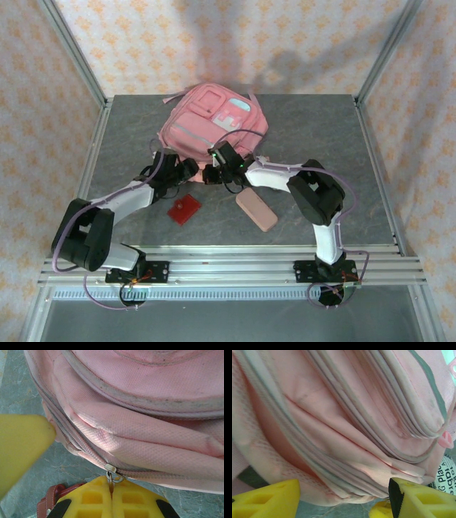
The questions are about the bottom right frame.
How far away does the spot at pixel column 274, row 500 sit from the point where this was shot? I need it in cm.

roughly 6.6 cm

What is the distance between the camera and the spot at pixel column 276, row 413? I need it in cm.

roughly 8.7 cm

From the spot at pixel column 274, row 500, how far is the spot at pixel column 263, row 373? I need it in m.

roughly 0.071 m

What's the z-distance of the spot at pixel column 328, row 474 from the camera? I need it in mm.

roughly 104 mm

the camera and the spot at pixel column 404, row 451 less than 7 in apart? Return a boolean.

true

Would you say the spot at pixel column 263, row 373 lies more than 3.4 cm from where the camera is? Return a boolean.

true

